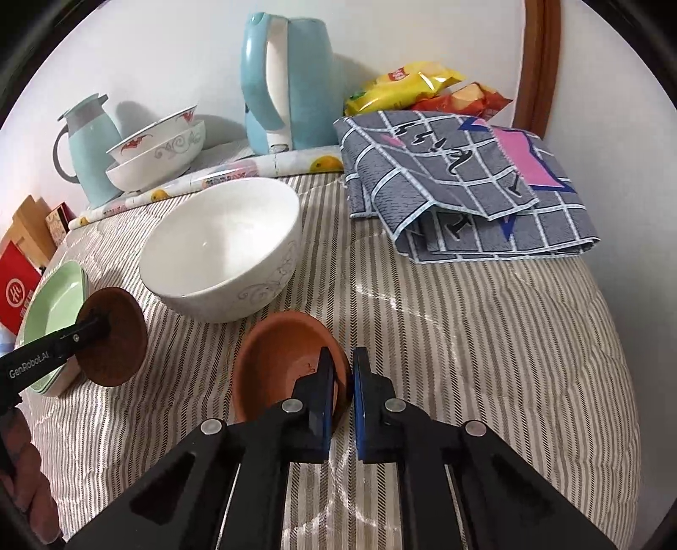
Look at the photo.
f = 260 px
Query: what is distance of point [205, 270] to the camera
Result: Roughly 0.191 m from the viewpoint.
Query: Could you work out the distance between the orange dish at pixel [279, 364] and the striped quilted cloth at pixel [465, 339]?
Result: I'd say 0.120 m.
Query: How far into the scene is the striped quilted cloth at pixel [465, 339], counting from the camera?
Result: 0.161 m.
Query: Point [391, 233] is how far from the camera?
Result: Estimated at 0.175 m.
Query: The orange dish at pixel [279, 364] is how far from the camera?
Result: I'd say 0.125 m.
